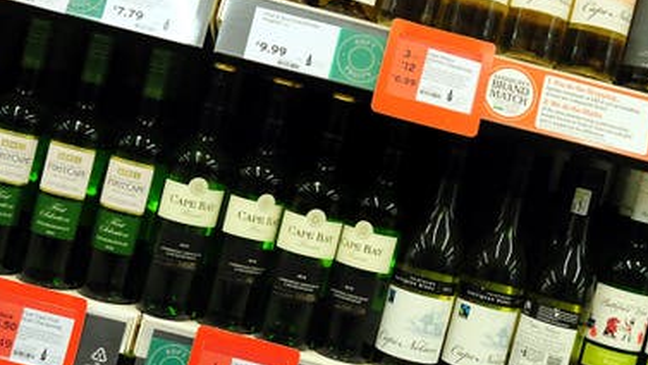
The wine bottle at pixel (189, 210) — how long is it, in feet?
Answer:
1.0 feet.
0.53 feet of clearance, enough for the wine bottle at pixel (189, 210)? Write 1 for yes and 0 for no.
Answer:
1
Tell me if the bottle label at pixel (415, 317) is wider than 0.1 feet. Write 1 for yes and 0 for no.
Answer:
1
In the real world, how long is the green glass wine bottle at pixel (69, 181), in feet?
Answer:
1.0 feet.
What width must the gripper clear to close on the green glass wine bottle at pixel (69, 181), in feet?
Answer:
0.2 feet.
